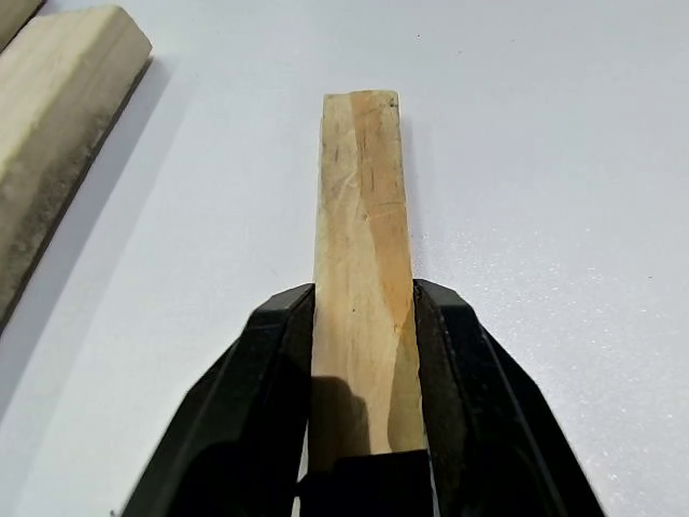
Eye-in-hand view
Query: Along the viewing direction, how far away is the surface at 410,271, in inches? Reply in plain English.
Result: 3.9 inches or so.
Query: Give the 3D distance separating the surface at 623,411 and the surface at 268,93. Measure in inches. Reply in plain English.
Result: That's roughly 7.4 inches.
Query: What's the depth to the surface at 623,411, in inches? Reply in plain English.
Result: The surface at 623,411 sits about 3.6 inches away.
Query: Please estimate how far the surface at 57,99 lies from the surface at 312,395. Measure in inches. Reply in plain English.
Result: Somewhere around 6.6 inches.
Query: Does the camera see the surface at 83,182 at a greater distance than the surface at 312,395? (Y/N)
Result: Y
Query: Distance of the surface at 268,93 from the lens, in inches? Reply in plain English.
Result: Close to 6.3 inches.
